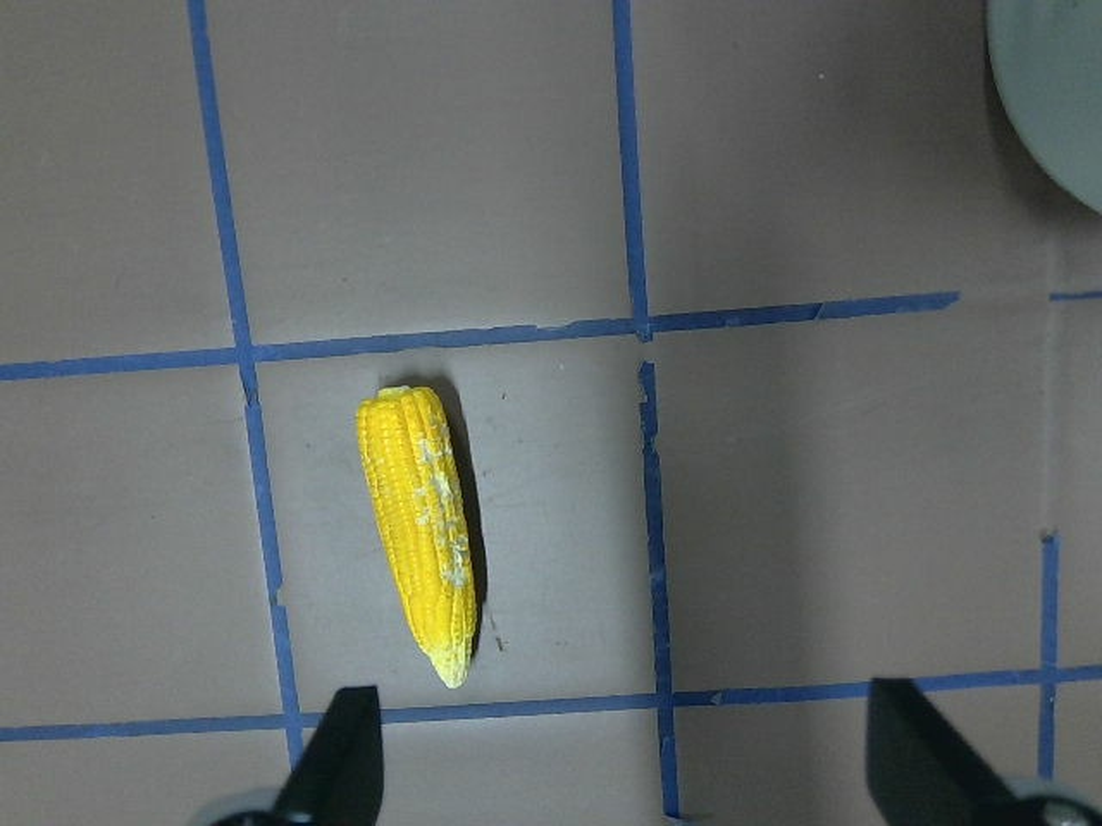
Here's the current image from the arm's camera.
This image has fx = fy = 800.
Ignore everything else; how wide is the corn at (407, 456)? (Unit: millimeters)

My estimate is 46 millimeters.

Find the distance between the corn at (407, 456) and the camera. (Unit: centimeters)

About 43.8 centimeters.

